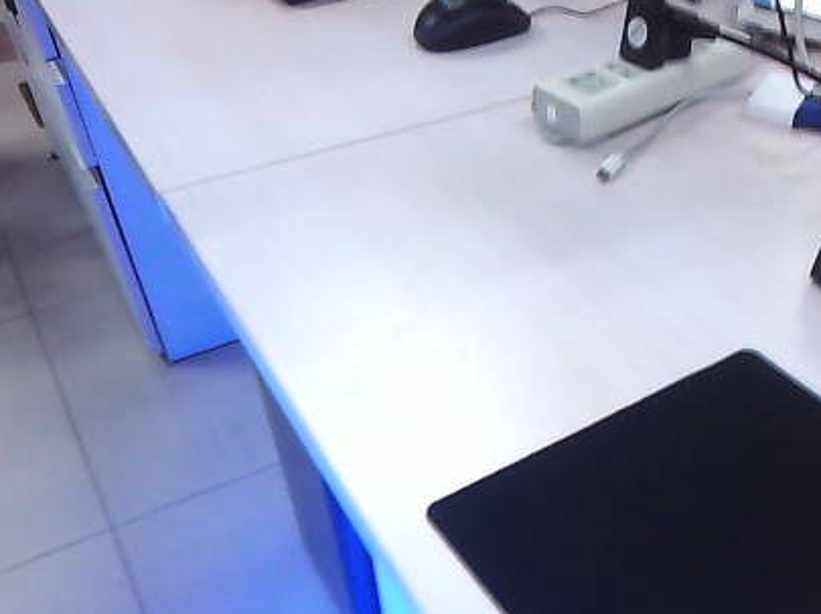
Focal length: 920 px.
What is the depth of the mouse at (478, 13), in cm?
84.9
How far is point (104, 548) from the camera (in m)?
1.40
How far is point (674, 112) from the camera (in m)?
0.74
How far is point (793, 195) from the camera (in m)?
0.66
